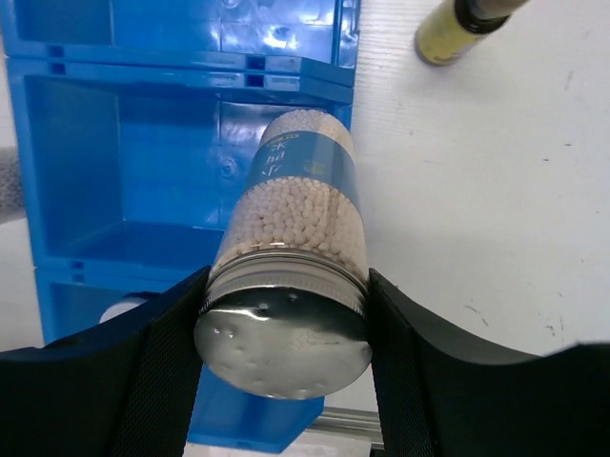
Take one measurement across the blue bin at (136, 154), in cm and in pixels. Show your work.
Real size ≈ 15.0 cm
Edge pixels: (168, 280), (180, 69)
Size in pixels = √((180 - 168)² + (280 - 69)²) = 211 px
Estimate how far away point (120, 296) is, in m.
0.382
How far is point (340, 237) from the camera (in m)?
0.130
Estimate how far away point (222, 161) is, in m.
0.363
